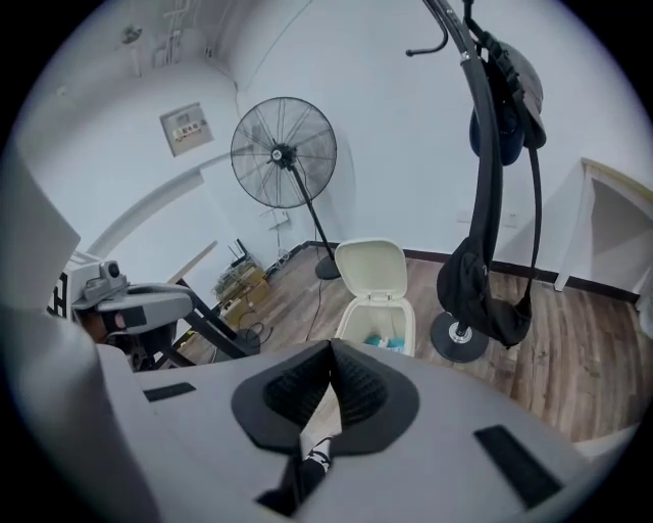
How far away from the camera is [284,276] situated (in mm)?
1797

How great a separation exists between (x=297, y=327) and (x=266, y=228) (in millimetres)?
1322

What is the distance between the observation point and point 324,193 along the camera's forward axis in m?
1.435

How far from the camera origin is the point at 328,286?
1347mm

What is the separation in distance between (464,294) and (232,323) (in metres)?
1.742

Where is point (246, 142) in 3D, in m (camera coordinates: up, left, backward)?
(0.899, 0.621, -0.908)

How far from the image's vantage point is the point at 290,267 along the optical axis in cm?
193.0

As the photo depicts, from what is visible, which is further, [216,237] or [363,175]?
[216,237]

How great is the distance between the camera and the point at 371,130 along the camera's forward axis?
2.652 feet

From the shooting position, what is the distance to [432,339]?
2.115 ft

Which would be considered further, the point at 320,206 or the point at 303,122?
the point at 320,206

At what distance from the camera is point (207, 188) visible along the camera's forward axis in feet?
4.505

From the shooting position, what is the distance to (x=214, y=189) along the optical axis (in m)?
1.402

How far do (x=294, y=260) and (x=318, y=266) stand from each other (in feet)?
1.802

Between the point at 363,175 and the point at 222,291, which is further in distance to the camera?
the point at 222,291

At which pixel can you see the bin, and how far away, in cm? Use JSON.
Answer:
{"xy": [375, 319], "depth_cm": 59.1}

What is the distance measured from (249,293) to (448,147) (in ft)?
6.549

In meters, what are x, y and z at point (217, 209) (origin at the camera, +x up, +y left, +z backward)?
(0.602, 1.275, -1.501)
